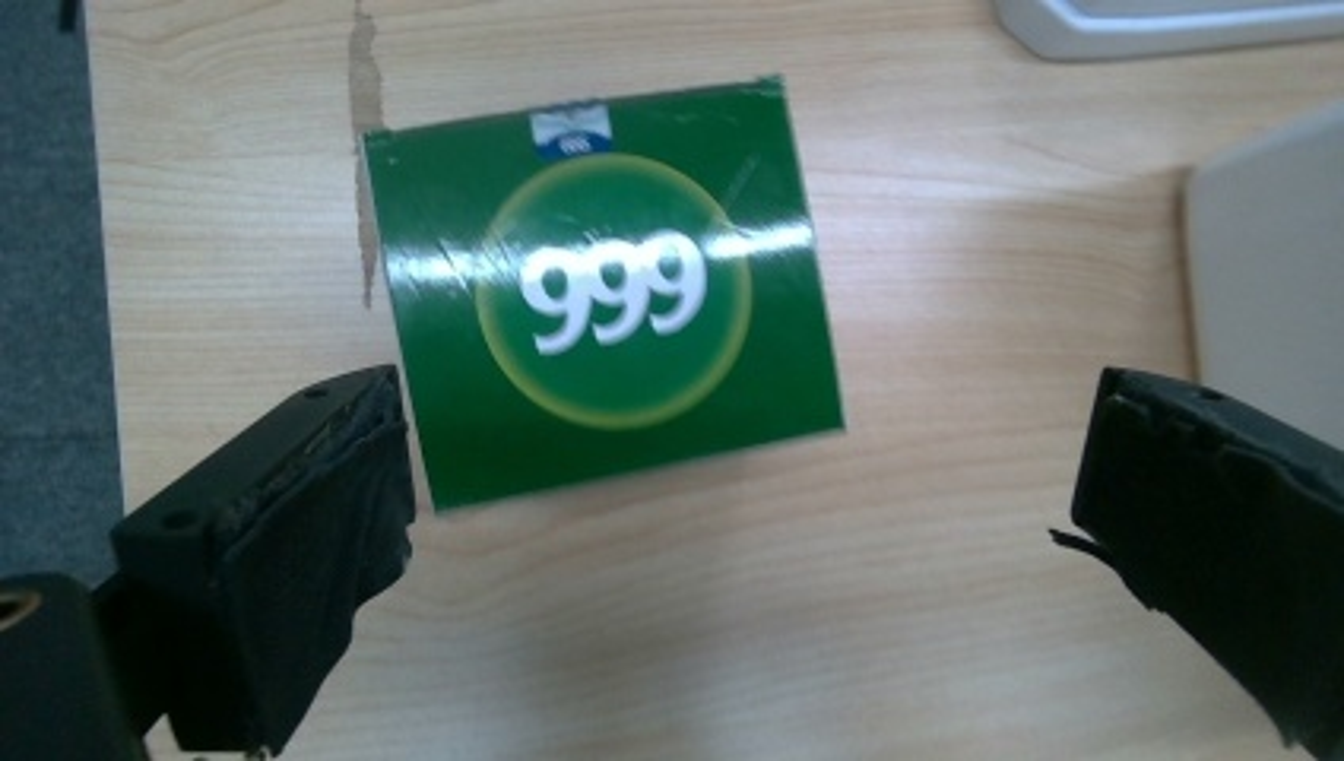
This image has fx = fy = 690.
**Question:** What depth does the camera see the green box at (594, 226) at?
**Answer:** 13.5 cm

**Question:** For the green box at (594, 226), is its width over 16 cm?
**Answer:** no

